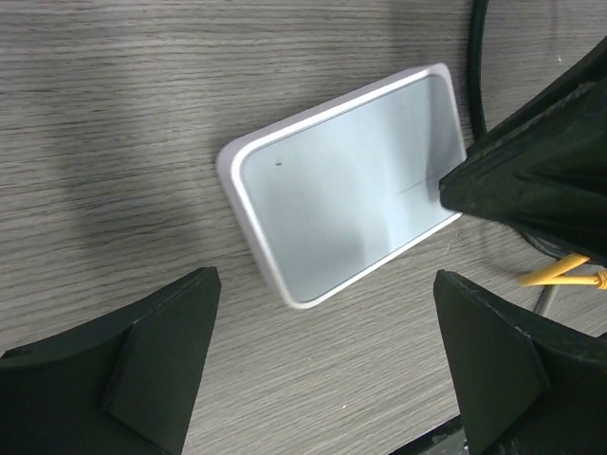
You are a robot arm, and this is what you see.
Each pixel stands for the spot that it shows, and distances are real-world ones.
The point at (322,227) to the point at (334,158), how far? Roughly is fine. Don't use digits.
three centimetres
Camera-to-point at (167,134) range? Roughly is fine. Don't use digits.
fifteen centimetres
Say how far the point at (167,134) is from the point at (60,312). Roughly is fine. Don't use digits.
seven centimetres
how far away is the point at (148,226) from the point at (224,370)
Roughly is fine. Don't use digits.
seven centimetres
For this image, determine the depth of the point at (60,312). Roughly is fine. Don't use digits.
fifteen centimetres
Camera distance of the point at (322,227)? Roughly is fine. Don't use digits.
sixteen centimetres
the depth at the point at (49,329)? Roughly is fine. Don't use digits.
fifteen centimetres
